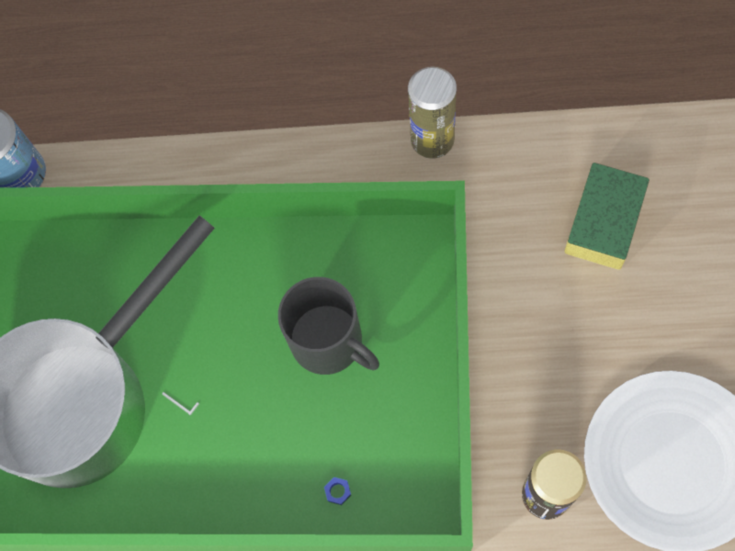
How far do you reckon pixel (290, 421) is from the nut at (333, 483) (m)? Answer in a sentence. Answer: The estimated distance from the nut at (333, 483) to pixel (290, 421) is 0.09 metres.
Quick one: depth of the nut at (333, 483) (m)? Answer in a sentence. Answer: From where the picture was taken, the nut at (333, 483) is about 1.17 metres away.
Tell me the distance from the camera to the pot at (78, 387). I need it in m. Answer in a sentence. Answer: The camera sees the pot at (78, 387) at a depth of 1.23 metres.
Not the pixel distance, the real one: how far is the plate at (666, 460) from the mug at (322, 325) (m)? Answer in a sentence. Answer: A straight line from the plate at (666, 460) to the mug at (322, 325) would be 0.41 metres long.
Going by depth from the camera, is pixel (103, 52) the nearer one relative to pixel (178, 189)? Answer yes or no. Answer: no
